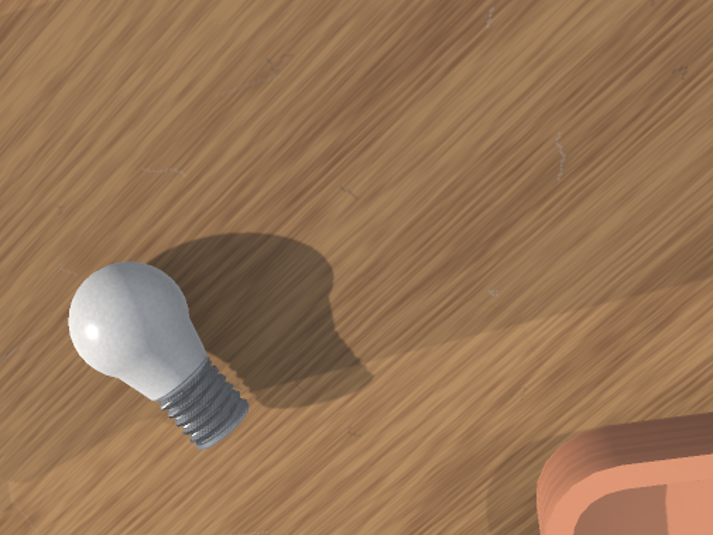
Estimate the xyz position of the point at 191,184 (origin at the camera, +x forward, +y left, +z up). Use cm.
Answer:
(18.9, 3.2, 1.6)

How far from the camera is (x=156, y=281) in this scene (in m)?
0.181

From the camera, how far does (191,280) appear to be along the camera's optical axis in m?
0.195

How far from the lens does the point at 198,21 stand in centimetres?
17.8

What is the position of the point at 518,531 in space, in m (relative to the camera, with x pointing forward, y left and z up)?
(0.210, -0.036, -0.058)

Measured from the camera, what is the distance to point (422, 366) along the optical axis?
0.198 m

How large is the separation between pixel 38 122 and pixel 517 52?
0.093 metres

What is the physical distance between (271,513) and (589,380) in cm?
7.5

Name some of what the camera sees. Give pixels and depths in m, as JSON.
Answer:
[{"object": "bulb", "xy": [154, 347], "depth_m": 0.178}]

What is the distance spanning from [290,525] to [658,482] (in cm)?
8.0

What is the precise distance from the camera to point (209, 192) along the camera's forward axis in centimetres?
18.9

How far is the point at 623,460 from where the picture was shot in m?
0.186

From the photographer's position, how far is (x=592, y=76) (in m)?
0.177

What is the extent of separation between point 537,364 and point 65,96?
0.354 ft

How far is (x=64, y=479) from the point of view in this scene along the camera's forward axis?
8.35 inches
